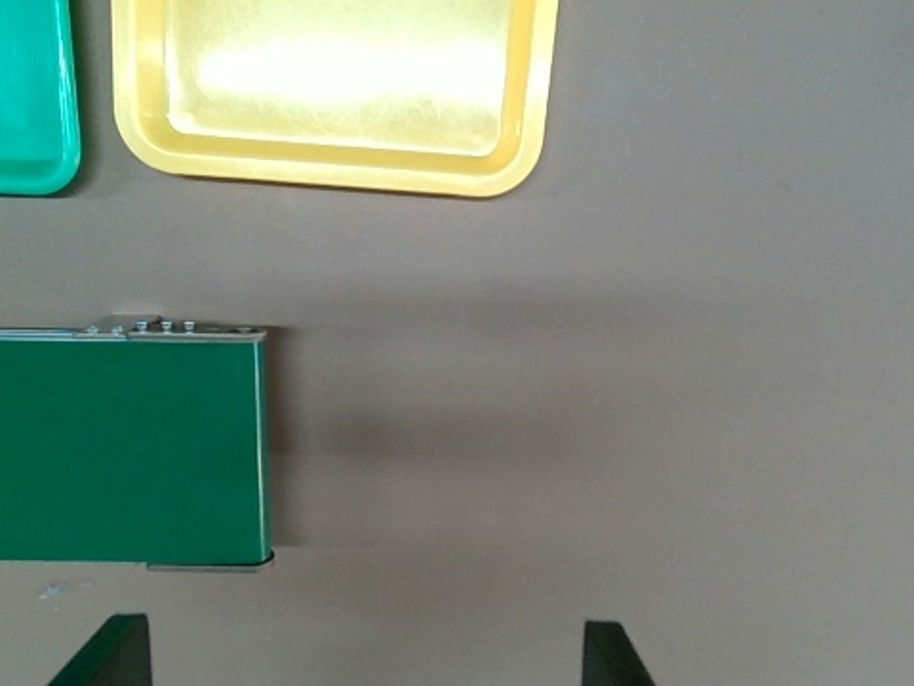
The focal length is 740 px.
Using the gripper's own axes, the move from the fingertips to the yellow tray at pixel (313,46) is 5.5cm to the left, 22.7cm up and 33.1cm forward.
